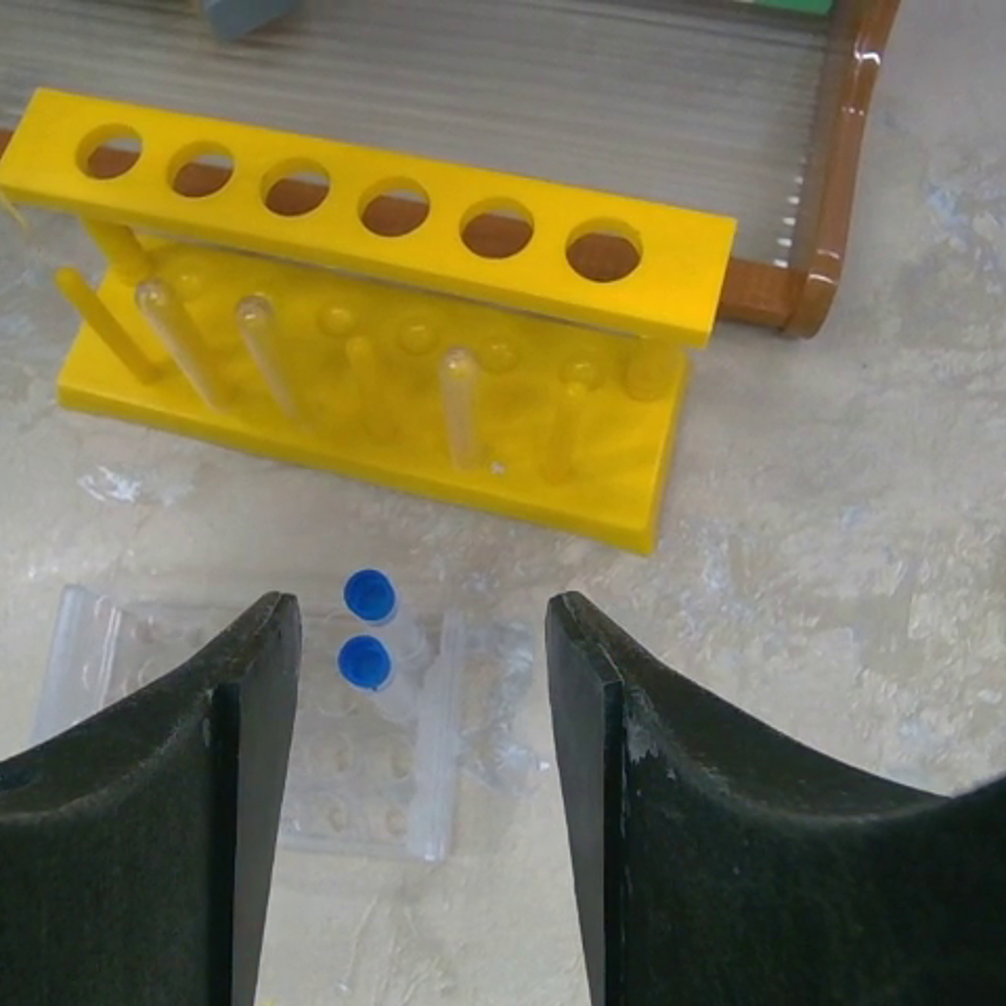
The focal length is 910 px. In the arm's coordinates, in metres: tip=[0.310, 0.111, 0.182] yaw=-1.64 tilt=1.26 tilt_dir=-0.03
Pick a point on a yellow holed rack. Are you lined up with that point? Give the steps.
Yellow holed rack: pixel (411, 323)
Spot straight below the gripper: (478, 740)
Error right in the image ~ -0.020 m
Error up in the image ~ 0.151 m
Image right, in the arm's axes = (cos(yaw), sin(yaw)) = (cos(-1.64), sin(-1.64)) = (-0.069, -0.998)
Image up, in the arm's axes = (-sin(yaw), cos(yaw)) = (0.998, -0.069)
Move = error right * image right + error up * image up = -0.020 * (-0.069, -0.998) + 0.151 * (0.998, -0.069) = (0.152, 0.010) m
Target = tip + move = (0.310, 0.111) + (0.152, 0.010) = (0.462, 0.121) m
Distance to move = sqrt(0.152**2 + 0.010**2) = 0.152 m
Lined up (within 0.02 m)? 0.152 >= 0.02, so no
